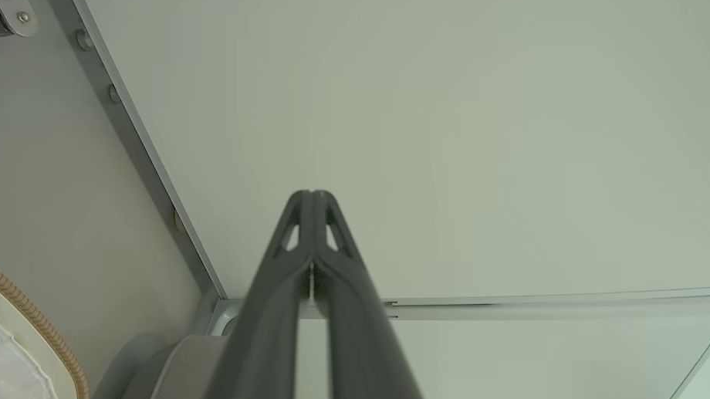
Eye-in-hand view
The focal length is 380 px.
Any idea how far the spot at (116, 255) is from the basket near (38, 333) (centimeters)? A rough figure will do. Number only. 32
which one closer to camera, the spot at (36, 333) or the spot at (99, 319)? spot at (36, 333)
Which is the far one, the basket near (38, 333) or the spot at (212, 234)? spot at (212, 234)
i need the depth for the spot at (222, 116)
Measure in centimeters. A rough figure will do. Number only. 61
dist the spot at (447, 375) to the spot at (212, 234) (centimeters)? A rough figure will do. Number only. 75
How much distance separates the camera from the spot at (447, 375) (centimeters)? A rough figure will do. Number only. 109
Find the distance between the spot at (116, 255) and the camera. Measure in centimeters. A rough figure will do. Number only. 64
